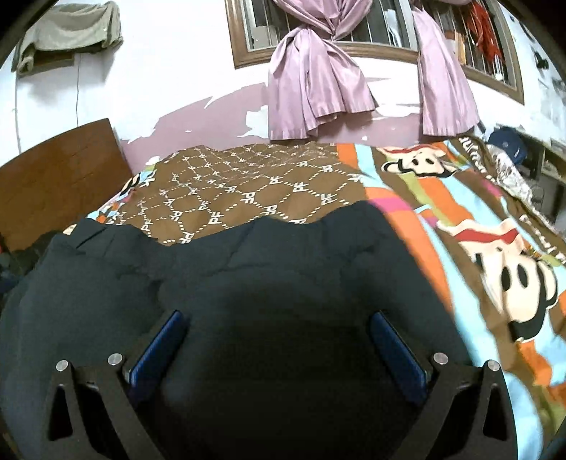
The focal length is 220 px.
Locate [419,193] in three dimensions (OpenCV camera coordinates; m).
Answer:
(0.369, -0.106, 0.512)

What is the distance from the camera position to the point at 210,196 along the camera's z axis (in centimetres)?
48.0

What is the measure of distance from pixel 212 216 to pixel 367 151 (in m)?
0.622

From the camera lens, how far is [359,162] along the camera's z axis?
693 mm

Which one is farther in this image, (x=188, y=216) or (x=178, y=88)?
(x=178, y=88)

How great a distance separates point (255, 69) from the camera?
85.3cm

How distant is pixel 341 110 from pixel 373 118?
0.194m

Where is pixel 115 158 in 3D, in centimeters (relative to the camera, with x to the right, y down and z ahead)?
(-102.8, -46.9, 102.7)

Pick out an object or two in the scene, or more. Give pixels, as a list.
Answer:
- dark garment (282, 263)
- bed cover (498, 271)

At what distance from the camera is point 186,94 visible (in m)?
0.940

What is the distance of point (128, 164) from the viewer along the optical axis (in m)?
1.184

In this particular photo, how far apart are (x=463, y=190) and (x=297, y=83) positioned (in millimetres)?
760

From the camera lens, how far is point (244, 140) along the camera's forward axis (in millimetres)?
1059

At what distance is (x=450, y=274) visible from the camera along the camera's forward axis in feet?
0.669

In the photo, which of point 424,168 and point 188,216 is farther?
point 424,168

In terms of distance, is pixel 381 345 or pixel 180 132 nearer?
pixel 381 345

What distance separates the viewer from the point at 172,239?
0.373 metres

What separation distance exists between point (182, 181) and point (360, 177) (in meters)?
0.587
